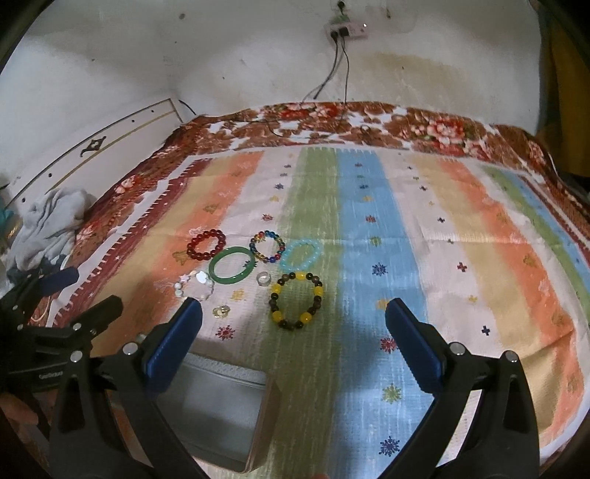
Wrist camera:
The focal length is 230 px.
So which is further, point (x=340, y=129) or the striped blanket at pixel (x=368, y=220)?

point (x=340, y=129)

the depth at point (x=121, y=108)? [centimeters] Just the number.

69.0

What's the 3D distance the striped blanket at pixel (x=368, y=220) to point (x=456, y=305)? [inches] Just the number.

8.3

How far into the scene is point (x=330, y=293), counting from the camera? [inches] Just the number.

11.3

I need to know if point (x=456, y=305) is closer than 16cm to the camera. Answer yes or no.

No.

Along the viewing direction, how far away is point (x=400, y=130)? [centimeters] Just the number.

75.3

